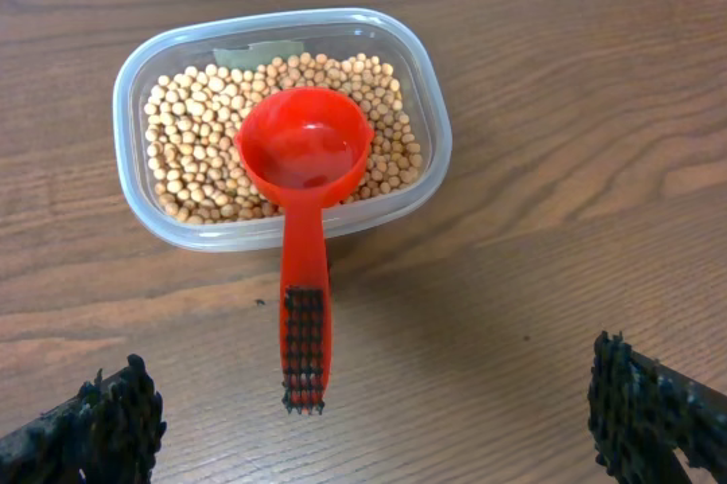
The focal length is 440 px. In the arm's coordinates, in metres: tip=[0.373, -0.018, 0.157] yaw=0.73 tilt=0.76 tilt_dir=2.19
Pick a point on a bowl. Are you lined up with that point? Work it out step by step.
Bowl: pixel (337, 32)
Where the gripper would land if lowered straight down: (333, 390)
Offset right in the picture ~ -0.006 m
Offset up in the picture ~ 0.185 m
Picture right, in the arm's axes = (cos(yaw), sin(yaw)) = (cos(0.73), sin(0.73)) = (0.745, 0.667)
Picture up, in the arm's axes = (-sin(yaw), cos(yaw)) = (-0.667, 0.745)
Move = offset right * picture right + offset up * picture up = -0.006 * (0.745, 0.667) + 0.185 * (-0.667, 0.745) = (-0.128, 0.134) m
Goal = tip + move = (0.373, -0.018) + (-0.128, 0.134) = (0.245, 0.116) m
Distance to move = sqrt((-0.128)**2 + 0.134**2) = 0.185 m
Lined up (within 0.02 m)? 0.185 >= 0.02, so no
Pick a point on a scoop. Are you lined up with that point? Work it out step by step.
Scoop: pixel (304, 135)
Where the gripper would land if lowered straight down: (333, 390)
Offset right in the picture ~ -0.021 m
Offset up in the picture ~ 0.133 m
Picture right, in the arm's axes = (cos(yaw), sin(yaw)) = (cos(0.73), sin(0.73)) = (0.745, 0.667)
Picture up, in the arm's axes = (-sin(yaw), cos(yaw)) = (-0.667, 0.745)
Move = offset right * picture right + offset up * picture up = -0.021 * (0.745, 0.667) + 0.133 * (-0.667, 0.745) = (-0.104, 0.085) m
Goal = tip + move = (0.373, -0.018) + (-0.104, 0.085) = (0.269, 0.067) m
Distance to move = sqrt((-0.104)**2 + 0.085**2) = 0.134 m
Lined up (within 0.02 m)? 0.134 >= 0.02, so no
